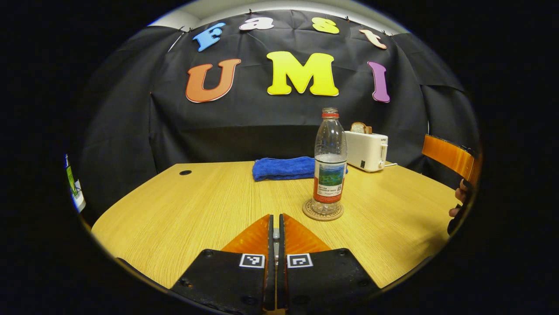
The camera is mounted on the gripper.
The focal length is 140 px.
If I'm looking through this camera, how far away is point (254, 229)?
4 in or so.

Depth to the round coaster located at (324, 217), please.
The depth is 9 in.

What depth does the camera see point (297, 230) at?
About 4 in.

